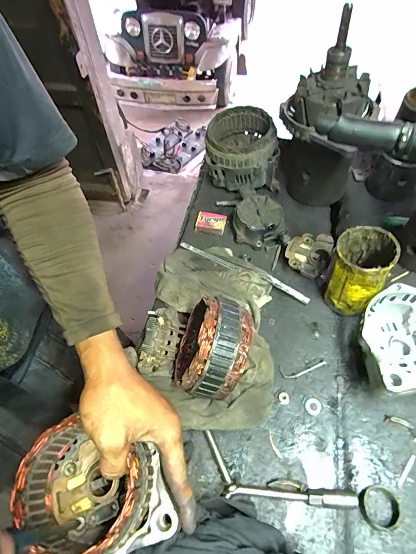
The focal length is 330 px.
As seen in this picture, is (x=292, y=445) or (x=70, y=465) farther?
(x=292, y=445)

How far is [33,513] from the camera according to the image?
294mm

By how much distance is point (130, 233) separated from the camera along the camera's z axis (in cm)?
176.1

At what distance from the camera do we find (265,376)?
1.370 feet

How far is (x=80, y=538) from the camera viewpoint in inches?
12.42

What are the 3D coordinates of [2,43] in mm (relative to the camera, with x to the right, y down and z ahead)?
(-154, -174, 245)

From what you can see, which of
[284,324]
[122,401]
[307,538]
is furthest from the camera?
[284,324]

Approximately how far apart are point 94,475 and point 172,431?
12.2 centimetres

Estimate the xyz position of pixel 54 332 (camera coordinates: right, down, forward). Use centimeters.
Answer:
(-22.8, 8.2, 48.6)

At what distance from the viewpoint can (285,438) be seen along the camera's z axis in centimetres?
39.7

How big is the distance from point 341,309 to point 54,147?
0.41m

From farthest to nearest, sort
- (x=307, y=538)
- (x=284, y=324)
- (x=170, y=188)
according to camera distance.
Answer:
1. (x=170, y=188)
2. (x=284, y=324)
3. (x=307, y=538)

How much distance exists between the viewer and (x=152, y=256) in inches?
65.20

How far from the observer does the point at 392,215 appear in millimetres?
595

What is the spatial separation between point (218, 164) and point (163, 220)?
1284 millimetres

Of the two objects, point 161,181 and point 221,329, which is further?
point 161,181

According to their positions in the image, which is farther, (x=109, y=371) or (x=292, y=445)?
(x=292, y=445)

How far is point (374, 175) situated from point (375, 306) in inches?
11.82

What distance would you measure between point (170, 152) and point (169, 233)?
734 mm

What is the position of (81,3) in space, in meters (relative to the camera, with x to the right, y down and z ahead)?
(-0.468, -1.011, 1.212)

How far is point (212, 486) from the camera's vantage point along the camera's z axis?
0.37m

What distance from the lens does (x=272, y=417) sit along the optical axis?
412 millimetres

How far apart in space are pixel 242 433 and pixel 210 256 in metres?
0.28
